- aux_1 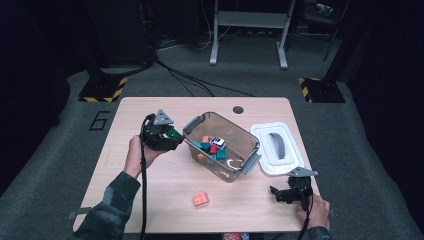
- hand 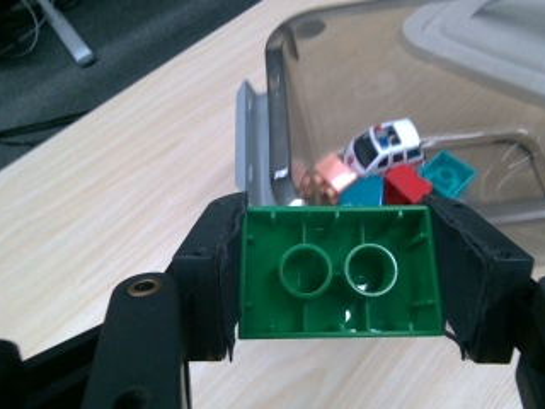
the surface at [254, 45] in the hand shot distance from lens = 436 mm
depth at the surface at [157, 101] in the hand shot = 415 mm
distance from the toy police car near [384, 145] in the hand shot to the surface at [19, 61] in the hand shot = 1884 mm
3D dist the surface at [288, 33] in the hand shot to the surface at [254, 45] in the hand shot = 220 mm
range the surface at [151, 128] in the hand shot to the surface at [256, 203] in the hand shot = 240 mm
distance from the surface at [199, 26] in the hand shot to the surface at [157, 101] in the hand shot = 1338 mm
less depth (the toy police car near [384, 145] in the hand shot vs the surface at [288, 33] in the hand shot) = The surface at [288, 33] in the hand shot
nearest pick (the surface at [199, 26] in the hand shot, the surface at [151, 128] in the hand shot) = The surface at [151, 128] in the hand shot
